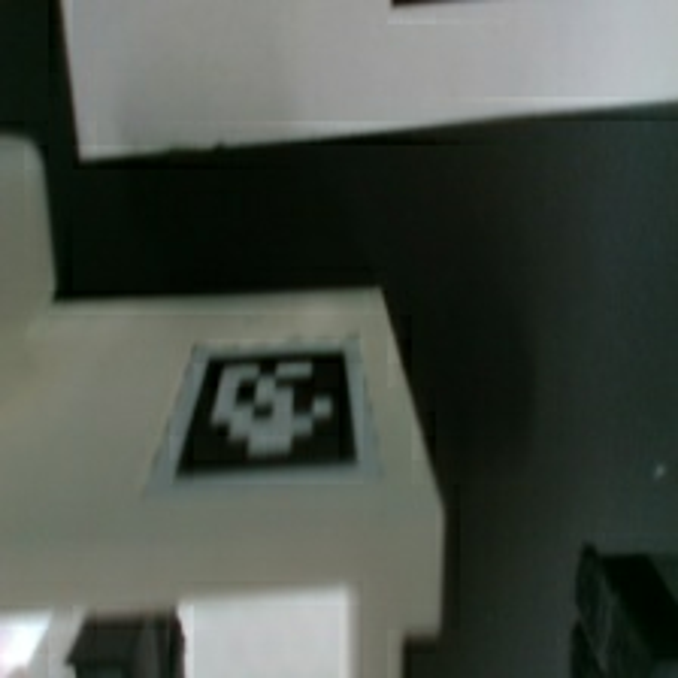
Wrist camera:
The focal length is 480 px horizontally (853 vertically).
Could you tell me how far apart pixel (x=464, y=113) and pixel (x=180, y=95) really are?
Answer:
0.049 m
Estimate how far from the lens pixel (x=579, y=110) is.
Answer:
0.086 m
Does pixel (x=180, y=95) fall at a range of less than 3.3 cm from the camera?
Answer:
no
